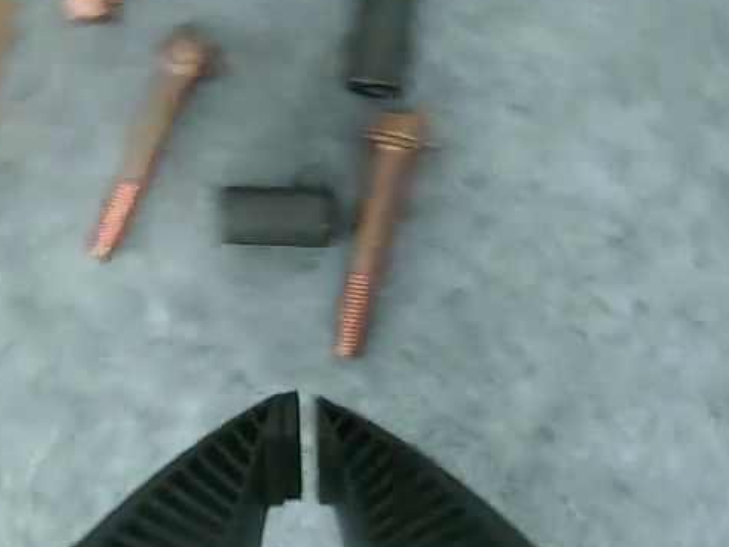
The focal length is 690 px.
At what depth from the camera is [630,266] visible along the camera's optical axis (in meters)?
0.208

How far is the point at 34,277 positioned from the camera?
0.230 meters

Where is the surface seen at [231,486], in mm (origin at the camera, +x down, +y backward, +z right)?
(31, -99, -19)

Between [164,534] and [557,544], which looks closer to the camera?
[164,534]

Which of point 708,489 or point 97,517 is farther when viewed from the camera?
point 97,517

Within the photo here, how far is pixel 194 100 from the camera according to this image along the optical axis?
22.3 cm

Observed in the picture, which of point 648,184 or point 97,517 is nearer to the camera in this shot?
point 648,184

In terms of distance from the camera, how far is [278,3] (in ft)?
0.724

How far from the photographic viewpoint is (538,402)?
0.212 meters

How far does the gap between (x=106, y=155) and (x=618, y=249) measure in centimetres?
16.5

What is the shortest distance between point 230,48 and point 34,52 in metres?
0.068

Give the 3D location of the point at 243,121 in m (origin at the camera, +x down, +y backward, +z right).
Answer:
(-0.049, -0.222, -0.039)

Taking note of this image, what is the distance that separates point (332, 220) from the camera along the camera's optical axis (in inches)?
8.14

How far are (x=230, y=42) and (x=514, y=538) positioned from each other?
0.605 ft

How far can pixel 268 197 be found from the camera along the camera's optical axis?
20.6 cm

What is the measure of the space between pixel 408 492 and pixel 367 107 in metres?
0.146

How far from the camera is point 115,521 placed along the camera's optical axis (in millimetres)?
90
